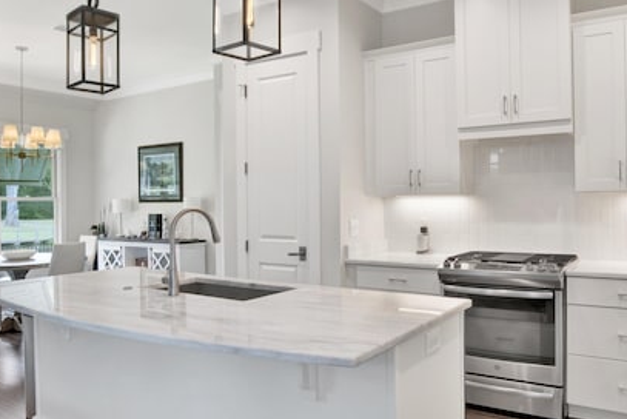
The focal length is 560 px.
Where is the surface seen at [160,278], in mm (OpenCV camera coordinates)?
(-826, 372, 3099)

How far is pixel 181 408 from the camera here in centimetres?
246

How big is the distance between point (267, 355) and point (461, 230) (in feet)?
9.14

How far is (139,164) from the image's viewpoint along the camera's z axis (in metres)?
7.58

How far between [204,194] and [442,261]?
3.85m

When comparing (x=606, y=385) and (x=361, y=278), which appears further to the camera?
(x=361, y=278)

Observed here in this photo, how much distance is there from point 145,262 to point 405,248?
3.92 meters

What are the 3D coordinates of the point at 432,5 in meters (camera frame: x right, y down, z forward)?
(0.90, -1.54, 4.20)

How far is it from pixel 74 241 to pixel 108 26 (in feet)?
19.5

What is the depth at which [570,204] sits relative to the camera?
3.69 meters

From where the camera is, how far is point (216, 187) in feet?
21.8

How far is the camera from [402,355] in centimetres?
191

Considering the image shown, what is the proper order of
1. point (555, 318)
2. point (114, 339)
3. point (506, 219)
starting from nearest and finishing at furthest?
point (114, 339) < point (555, 318) < point (506, 219)

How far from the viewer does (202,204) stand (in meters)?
6.90

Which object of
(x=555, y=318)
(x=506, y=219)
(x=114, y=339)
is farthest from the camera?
(x=506, y=219)

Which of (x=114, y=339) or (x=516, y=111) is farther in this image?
(x=516, y=111)

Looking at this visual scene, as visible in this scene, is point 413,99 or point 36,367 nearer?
point 36,367

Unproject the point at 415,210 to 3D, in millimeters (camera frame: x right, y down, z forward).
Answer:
(785, 5, 4302)

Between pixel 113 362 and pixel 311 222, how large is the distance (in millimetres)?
1703

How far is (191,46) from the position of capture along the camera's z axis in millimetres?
5852

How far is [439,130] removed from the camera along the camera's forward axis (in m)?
3.88

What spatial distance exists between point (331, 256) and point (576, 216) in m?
1.66

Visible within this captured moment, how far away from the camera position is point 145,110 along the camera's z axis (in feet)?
24.8
